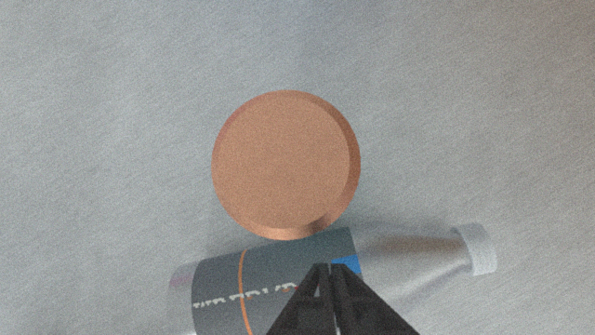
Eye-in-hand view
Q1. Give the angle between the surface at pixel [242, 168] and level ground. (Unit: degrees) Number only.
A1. 0

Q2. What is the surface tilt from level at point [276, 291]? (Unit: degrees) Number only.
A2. 11

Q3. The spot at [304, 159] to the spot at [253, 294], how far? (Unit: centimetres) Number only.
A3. 10.5

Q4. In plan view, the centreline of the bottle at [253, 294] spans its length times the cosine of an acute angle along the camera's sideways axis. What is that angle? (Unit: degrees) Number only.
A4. 13

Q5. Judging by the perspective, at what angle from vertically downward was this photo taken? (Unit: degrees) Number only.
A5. 9

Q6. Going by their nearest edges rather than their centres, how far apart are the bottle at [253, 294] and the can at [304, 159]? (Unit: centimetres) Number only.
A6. 0.6

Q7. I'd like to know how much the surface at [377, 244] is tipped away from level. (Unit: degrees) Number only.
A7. 38

